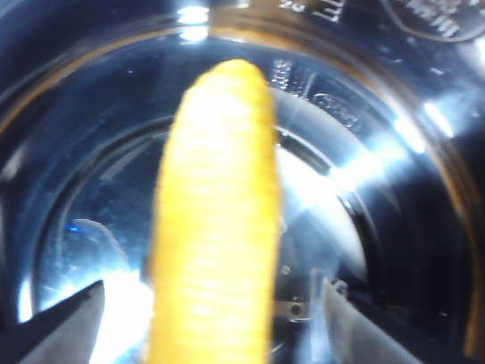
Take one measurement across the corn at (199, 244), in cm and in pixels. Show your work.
Physical size ≈ 3.2 cm
Endpoints: (152, 242), (277, 249)
Size in the image = √((277 - 152)² + (249 - 242)²) = 125 px
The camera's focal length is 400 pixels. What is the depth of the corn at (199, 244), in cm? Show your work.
Distance from the camera = focal length × physical size / size in the image = 400 × 3.2 / 125 = 10.2 cm
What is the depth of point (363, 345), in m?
0.09
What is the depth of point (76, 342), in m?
0.08
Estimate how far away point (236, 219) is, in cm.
10.0
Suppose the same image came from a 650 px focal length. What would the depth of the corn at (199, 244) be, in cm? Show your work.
Distance from the camera = focal length × physical size / size in the image = 650 × 3.2 / 125 = 16.6 cm
